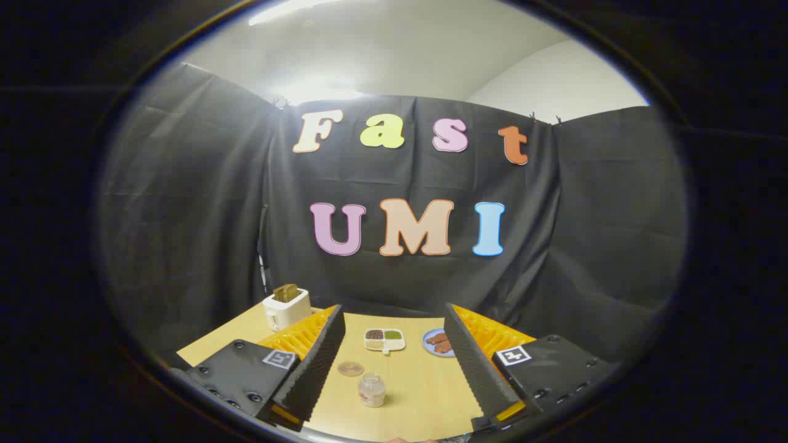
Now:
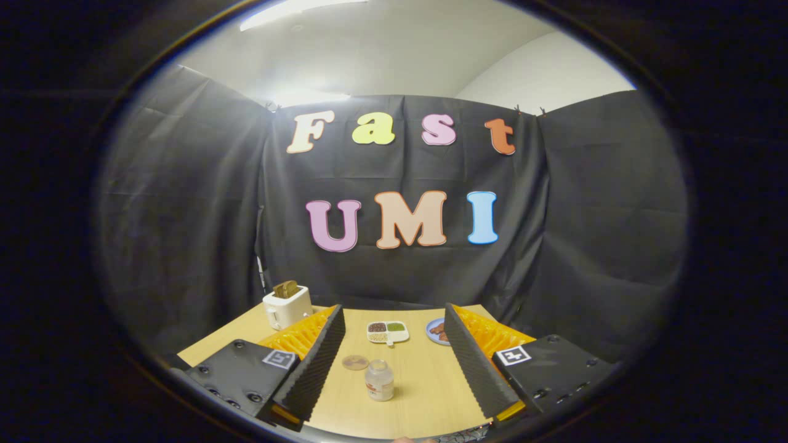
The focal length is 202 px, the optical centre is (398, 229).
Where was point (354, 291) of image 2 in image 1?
[355, 295]
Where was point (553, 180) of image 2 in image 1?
[564, 193]
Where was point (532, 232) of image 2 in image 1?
[538, 247]
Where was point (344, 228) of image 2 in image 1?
[348, 232]
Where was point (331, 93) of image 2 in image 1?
[341, 90]
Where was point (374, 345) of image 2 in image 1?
[370, 352]
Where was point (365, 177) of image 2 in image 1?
[372, 181]
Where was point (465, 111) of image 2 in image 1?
[478, 117]
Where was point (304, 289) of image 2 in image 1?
[304, 293]
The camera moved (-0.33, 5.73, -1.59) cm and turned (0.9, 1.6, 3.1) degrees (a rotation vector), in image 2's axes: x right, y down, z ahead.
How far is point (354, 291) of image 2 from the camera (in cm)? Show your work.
In image 1: (355, 295)
Lens distortion: too large to triangulate
Depth ≈ 102.5 cm
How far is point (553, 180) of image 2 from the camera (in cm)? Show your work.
In image 1: (564, 193)
Lens distortion: too large to triangulate
Depth ≈ 84.8 cm
